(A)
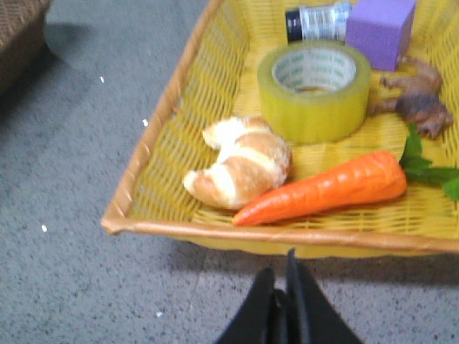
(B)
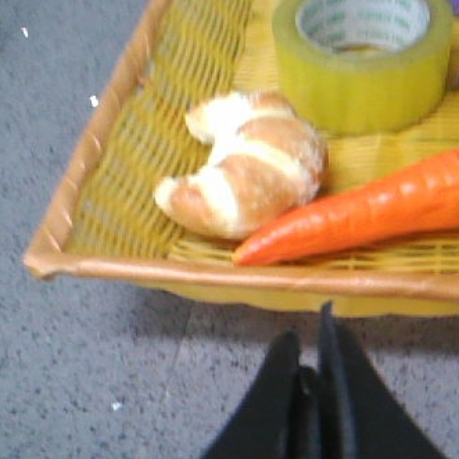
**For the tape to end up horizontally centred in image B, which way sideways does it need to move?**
left

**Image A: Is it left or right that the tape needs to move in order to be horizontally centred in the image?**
left

